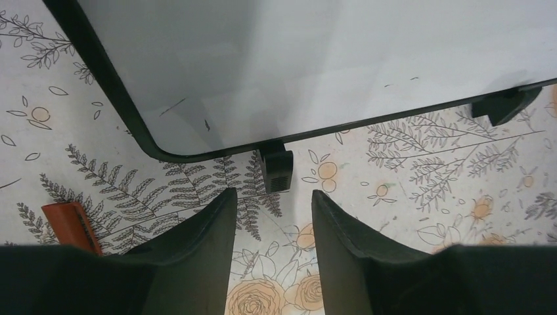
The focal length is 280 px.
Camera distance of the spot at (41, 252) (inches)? around 1.3 inches
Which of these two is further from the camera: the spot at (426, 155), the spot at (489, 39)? the spot at (426, 155)
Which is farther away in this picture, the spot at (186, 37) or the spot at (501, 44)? the spot at (501, 44)
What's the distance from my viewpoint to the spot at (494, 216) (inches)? around 8.6 inches
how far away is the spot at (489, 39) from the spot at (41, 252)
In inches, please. around 6.2 inches
